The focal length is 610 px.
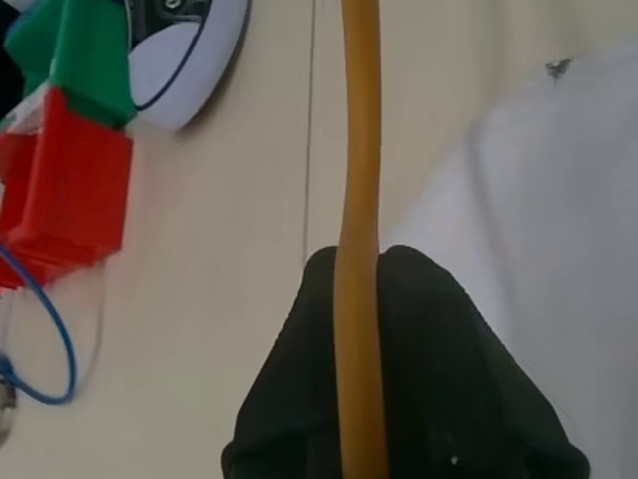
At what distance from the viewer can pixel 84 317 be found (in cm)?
47.4

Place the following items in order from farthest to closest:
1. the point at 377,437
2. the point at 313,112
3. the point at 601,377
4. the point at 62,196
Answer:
1. the point at 62,196
2. the point at 313,112
3. the point at 601,377
4. the point at 377,437

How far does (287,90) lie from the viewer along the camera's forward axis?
0.370 metres

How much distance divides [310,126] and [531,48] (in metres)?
0.132

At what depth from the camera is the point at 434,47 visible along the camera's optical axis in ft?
0.964

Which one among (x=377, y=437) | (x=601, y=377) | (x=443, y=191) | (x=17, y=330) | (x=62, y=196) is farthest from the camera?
(x=17, y=330)

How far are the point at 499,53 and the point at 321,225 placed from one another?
12.0 cm

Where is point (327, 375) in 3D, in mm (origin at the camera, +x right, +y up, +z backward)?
(1, -14, -64)

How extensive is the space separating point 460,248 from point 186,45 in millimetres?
257

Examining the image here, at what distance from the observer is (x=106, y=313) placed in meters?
0.453

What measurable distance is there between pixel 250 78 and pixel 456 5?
0.157 metres

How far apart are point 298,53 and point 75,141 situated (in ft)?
0.619

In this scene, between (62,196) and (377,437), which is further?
(62,196)

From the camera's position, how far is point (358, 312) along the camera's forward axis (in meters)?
0.066

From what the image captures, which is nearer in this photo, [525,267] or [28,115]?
[525,267]

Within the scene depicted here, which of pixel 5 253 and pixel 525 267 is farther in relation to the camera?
pixel 5 253

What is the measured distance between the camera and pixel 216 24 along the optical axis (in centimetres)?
39.6

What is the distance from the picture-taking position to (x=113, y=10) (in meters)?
0.503

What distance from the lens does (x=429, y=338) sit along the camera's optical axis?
0.067 metres

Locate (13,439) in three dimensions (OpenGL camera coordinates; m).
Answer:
(-0.252, -0.165, -0.504)

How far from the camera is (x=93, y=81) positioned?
1.553 ft

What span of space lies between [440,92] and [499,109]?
7.8cm

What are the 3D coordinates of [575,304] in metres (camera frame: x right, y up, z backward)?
(0.078, -0.020, -0.186)
